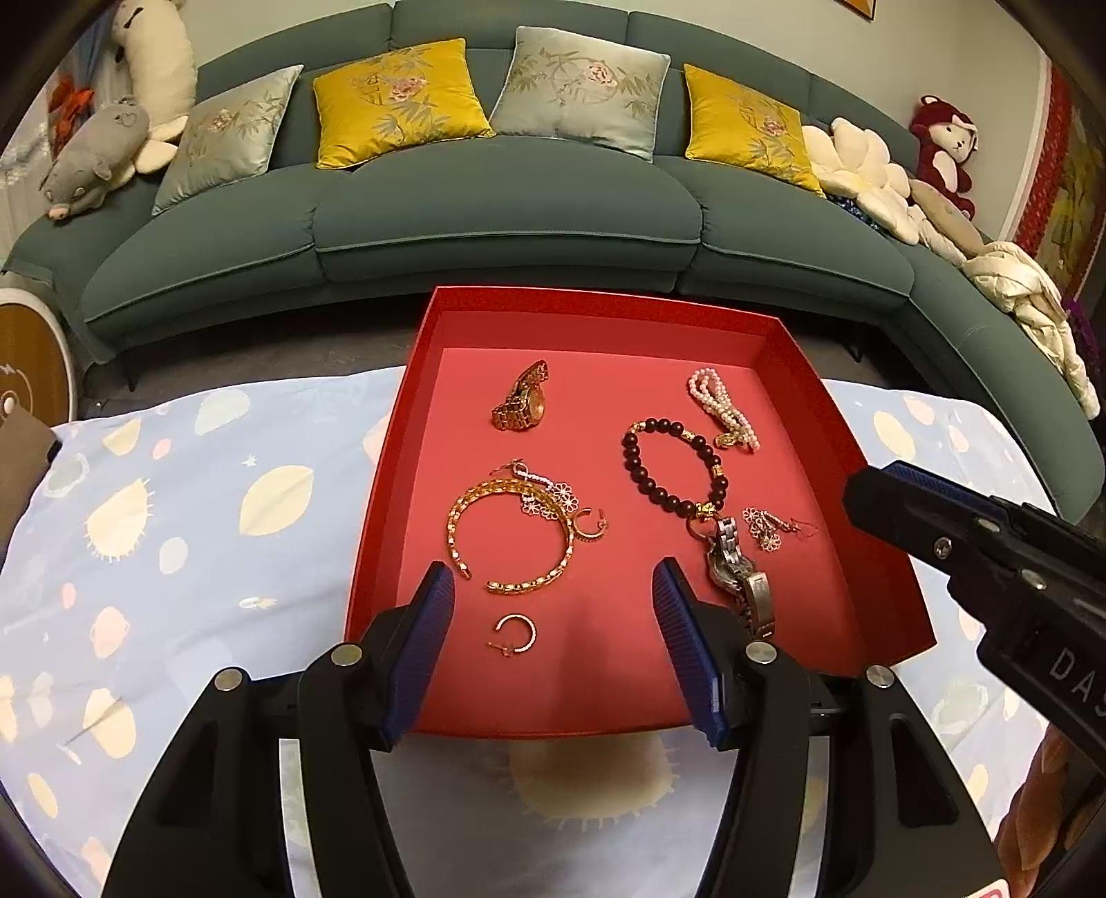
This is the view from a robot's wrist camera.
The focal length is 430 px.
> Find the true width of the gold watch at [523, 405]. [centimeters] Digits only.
2.4
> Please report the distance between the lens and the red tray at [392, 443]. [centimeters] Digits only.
17.4
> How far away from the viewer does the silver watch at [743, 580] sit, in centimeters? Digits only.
17.6
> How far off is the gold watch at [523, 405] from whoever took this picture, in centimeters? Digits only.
23.4
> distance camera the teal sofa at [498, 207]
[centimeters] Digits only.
61.3
